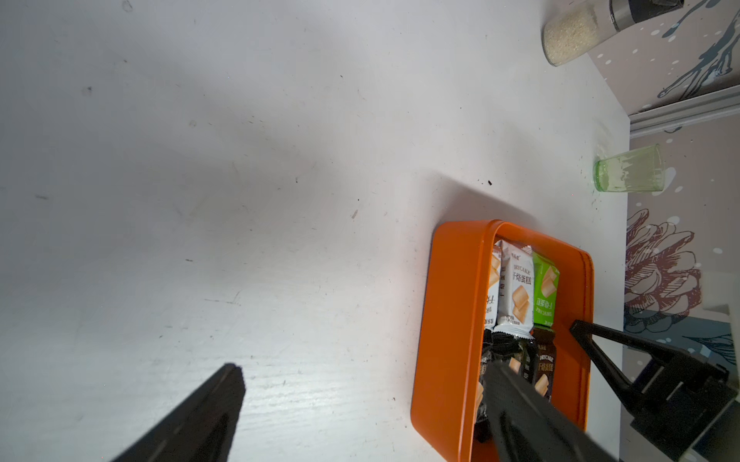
Input: How far must you still advance to be level with the white packet located at (515,321)? Answer in cm.
Output: approx. 11 cm
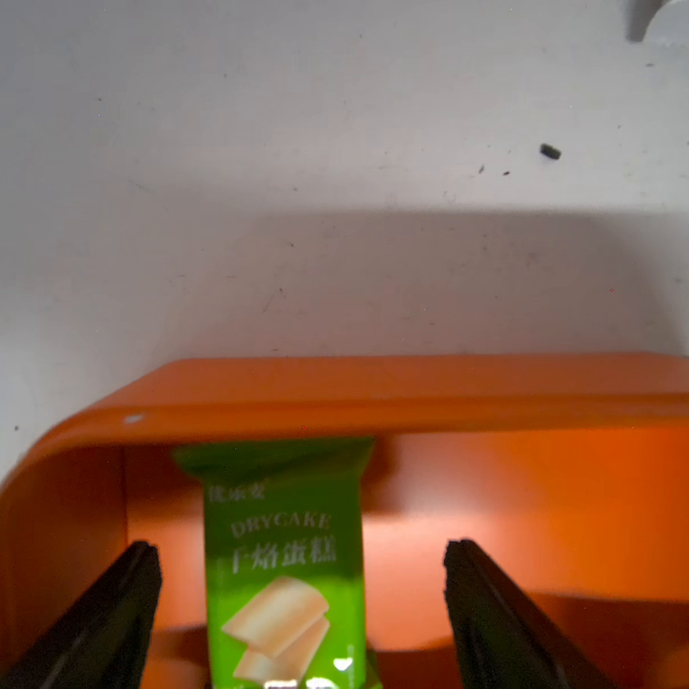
Input: How far must you still advance to be level with the green cookie packet located at (281,491)? Answer in cm.
Output: approx. 1 cm
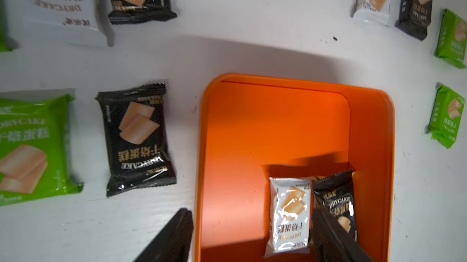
Input: How far must you still advance to be level with the green packet located at (31,166)? Answer in cm.
Output: approx. 4 cm
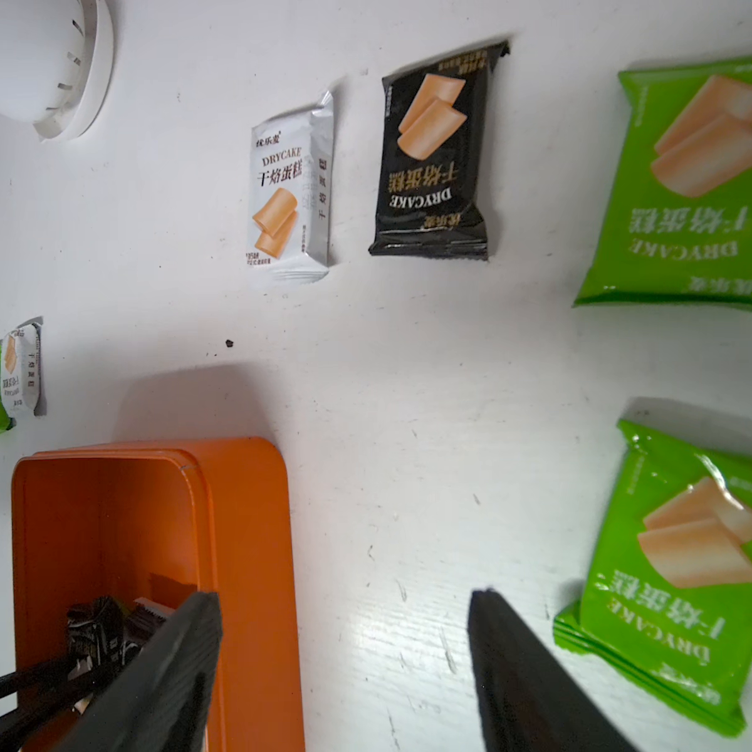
Input: How far must you still advance to be level with the orange box located at (160,521)? Answer in cm.
Output: approx. 15 cm
